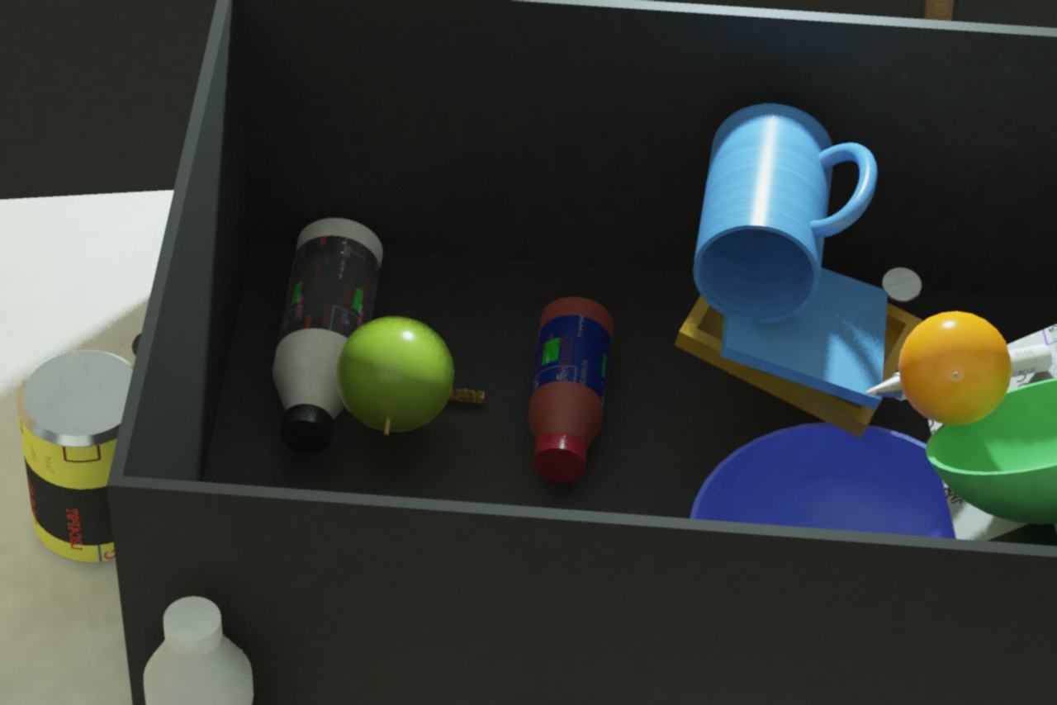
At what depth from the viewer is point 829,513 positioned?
232.5cm

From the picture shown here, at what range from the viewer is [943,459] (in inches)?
85.63

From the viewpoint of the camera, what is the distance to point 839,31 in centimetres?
231.3

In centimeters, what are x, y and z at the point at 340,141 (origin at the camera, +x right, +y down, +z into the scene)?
(-11.4, -12.8, 241.9)

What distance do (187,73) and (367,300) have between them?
1594mm

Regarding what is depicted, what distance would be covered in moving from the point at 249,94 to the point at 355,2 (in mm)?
104

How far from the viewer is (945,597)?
2065mm

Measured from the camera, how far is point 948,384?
2.156m

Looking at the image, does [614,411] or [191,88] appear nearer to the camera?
[614,411]

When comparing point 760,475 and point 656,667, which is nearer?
point 656,667

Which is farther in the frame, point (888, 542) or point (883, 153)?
point (883, 153)

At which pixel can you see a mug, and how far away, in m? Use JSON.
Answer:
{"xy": [771, 211], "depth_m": 2.244}

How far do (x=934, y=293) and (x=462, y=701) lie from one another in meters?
0.467

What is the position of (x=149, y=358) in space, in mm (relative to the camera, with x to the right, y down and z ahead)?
(-202, 3, 2130)

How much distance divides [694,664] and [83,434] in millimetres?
375

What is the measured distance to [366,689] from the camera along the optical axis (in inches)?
85.43

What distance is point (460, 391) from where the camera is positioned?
2.390 m

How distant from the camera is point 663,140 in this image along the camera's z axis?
2391 millimetres

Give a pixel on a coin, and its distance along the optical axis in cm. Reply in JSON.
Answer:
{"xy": [902, 284], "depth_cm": 234.6}
